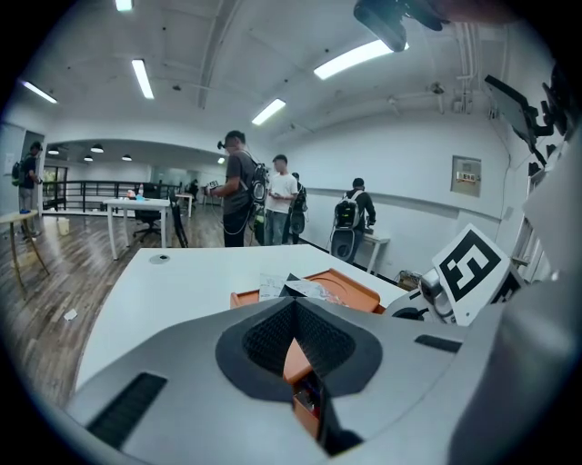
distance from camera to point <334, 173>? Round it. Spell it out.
Two hundred eighty-seven centimetres.
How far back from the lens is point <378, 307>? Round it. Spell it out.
Twenty-three centimetres.
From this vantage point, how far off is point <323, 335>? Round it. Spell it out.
Seven centimetres.
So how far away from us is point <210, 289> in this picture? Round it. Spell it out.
Twenty-eight centimetres.
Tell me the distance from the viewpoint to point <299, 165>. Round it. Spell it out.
Three hundred sixty-six centimetres.
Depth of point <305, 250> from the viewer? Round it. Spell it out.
Seventy-one centimetres.
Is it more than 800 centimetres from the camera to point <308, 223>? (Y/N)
N.
